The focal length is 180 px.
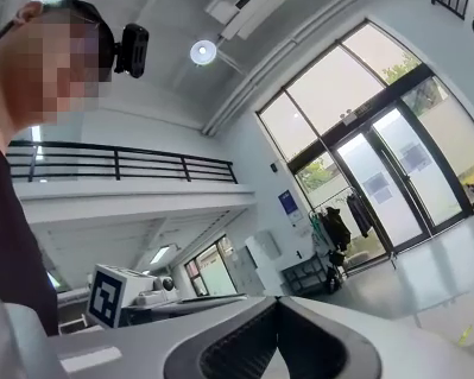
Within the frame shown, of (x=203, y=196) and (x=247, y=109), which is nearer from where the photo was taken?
(x=203, y=196)

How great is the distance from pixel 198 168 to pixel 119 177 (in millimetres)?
1584

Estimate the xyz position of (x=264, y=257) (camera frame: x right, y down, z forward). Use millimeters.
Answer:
(502, 1320, 3312)

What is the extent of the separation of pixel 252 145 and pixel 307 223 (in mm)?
2144

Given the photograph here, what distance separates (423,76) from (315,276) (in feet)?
13.668

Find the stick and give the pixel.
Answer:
(464, 336)

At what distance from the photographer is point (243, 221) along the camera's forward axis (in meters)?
4.212

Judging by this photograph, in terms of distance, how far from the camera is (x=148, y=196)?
256.3cm

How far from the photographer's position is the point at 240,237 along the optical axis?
14.030ft

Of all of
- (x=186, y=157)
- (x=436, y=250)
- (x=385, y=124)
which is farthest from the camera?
(x=186, y=157)

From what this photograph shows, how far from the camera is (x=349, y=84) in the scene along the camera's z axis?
2.862m

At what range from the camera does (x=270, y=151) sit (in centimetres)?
376.4

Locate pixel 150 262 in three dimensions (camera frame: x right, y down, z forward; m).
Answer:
(-2.260, 1.793, 4.280)

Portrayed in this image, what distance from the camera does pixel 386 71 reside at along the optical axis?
2.338 metres

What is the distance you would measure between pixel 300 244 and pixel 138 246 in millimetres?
3518

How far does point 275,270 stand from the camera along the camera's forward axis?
10.281 feet

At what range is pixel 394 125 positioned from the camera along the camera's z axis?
90.89 inches

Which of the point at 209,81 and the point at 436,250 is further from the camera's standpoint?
the point at 209,81
